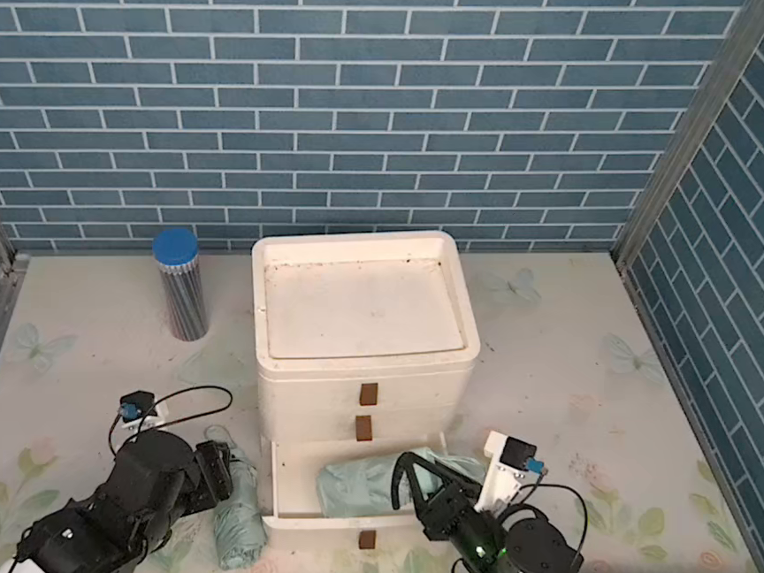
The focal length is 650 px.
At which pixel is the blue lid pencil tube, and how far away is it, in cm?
(175, 250), 96.1 cm
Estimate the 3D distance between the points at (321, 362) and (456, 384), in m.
0.179
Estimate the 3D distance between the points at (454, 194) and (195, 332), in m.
0.520
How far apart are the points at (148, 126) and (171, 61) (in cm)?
12.4
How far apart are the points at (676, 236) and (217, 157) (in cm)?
80.7
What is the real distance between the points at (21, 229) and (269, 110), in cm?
54.6
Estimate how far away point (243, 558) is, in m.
0.836
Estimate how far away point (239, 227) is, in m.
1.236
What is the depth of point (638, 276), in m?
1.254
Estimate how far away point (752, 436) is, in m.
0.945
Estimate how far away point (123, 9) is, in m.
0.915
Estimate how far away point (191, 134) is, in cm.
106.9
